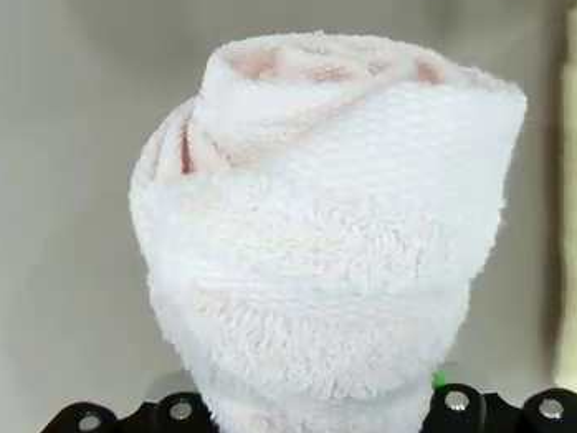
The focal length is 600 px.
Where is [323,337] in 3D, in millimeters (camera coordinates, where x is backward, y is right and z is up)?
(-91, 5, -19)

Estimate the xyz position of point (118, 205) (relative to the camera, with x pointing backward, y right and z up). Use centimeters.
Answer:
(-21.4, -6.2, 0.3)

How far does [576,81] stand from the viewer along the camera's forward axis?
0.18 m

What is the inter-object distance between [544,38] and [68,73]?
0.17 m

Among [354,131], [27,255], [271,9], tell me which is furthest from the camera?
[27,255]

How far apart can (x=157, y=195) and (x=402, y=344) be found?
45 mm

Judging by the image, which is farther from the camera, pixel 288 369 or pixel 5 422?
pixel 5 422

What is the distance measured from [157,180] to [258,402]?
4.0 centimetres

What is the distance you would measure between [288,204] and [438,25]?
0.455 feet

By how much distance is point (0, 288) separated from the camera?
0.23 metres

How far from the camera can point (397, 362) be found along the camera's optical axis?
9.5cm

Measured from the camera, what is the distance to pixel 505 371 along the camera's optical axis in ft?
0.90

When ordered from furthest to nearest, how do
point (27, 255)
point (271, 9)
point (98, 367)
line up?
1. point (98, 367)
2. point (27, 255)
3. point (271, 9)

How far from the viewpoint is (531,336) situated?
266 mm

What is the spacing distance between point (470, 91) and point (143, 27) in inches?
5.28

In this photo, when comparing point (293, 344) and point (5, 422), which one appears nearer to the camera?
point (293, 344)

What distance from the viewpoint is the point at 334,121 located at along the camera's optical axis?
0.271 feet

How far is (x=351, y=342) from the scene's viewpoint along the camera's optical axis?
0.09m

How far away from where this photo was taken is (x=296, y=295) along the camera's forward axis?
8.8 centimetres

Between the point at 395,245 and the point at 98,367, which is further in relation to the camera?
the point at 98,367

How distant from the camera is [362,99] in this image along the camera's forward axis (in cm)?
8.3

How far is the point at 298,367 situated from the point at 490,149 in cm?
4.5

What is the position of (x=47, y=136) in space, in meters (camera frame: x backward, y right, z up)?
(-0.199, -0.085, 0.027)
